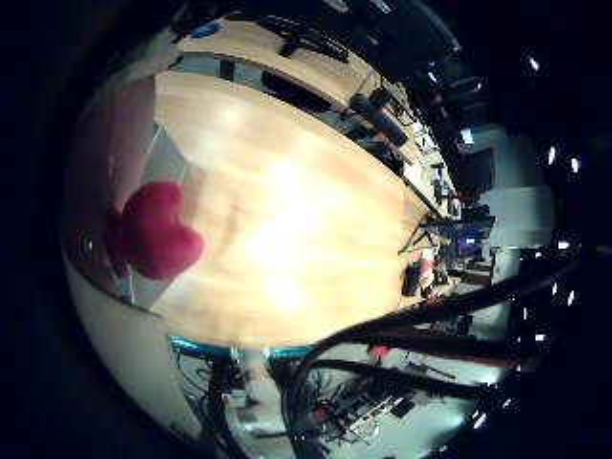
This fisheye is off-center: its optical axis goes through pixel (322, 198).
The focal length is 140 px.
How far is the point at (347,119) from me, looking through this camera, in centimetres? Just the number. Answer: 133.4
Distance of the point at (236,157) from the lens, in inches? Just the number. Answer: 12.5
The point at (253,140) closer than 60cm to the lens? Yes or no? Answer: yes
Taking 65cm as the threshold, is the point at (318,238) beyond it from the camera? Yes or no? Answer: no
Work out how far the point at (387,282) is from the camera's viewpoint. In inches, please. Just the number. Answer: 22.8
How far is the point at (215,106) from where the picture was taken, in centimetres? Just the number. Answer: 28.2
